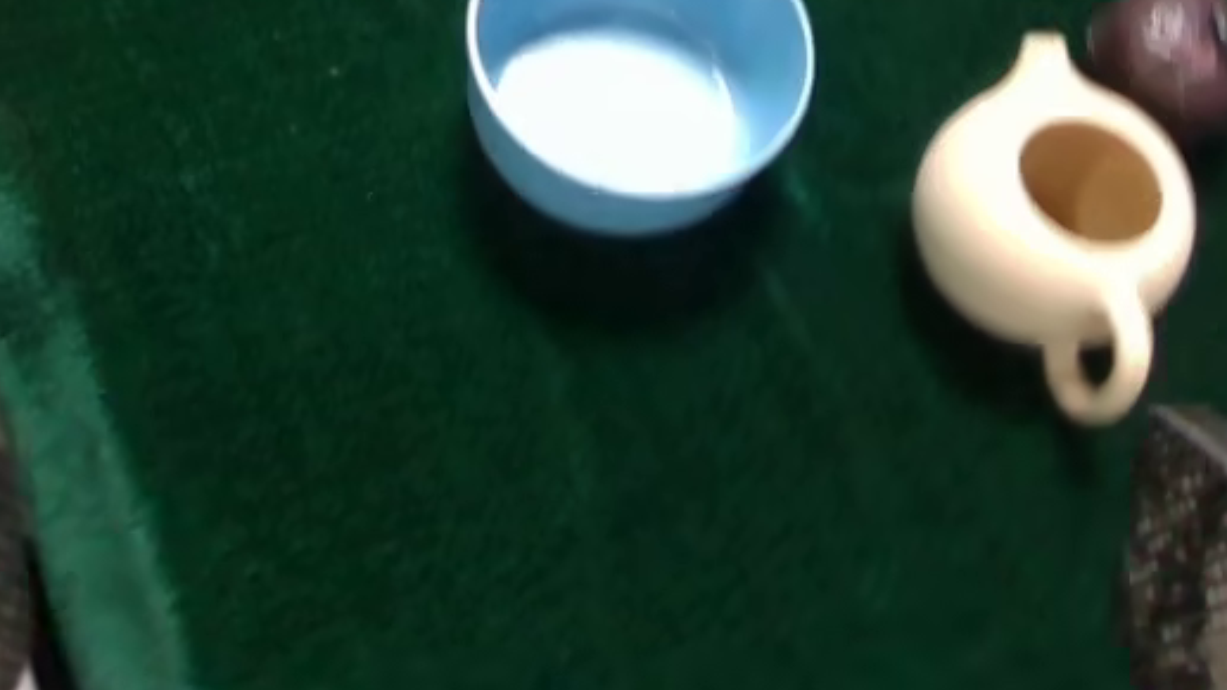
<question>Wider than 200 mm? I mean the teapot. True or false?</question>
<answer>false</answer>
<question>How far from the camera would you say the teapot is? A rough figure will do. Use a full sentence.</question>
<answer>From the lens, the teapot is about 484 mm away.</answer>
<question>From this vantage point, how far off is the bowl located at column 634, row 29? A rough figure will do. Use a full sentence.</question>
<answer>Relative to the camera, the bowl located at column 634, row 29 sits at a depth of 524 mm.</answer>
